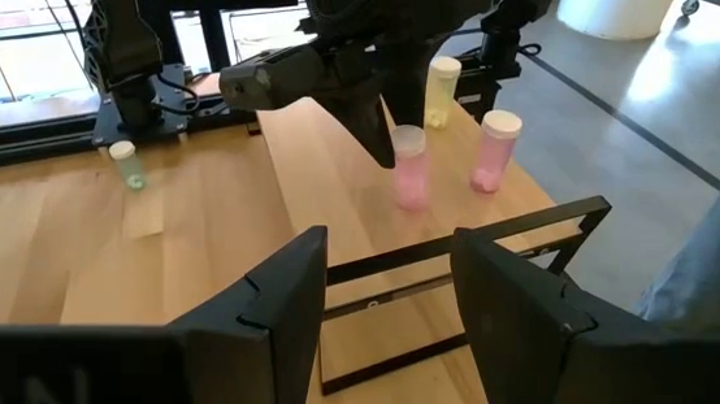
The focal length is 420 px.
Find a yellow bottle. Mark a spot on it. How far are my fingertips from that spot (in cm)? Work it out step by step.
Where the fingertips would meet: pixel (392, 248), depth ≈ 11.0 cm
Yellow bottle: pixel (441, 92), depth ≈ 37.3 cm
Ahead = object depth - fingertip depth = 37.3 - 11.0 = 26.3 cm
Right of the fingertips ≈ 6.8 cm
Down from the fingertips ≈ -9.2 cm
Total distance = √(ahead² + right² + down²) = √(26.3² + 6.8² + (-9.2)²) = 28.7 cm
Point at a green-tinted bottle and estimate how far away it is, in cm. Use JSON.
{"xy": [130, 164], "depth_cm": 51.8}
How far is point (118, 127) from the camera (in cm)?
59.5
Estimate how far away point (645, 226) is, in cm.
164.8
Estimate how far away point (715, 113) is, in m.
2.290
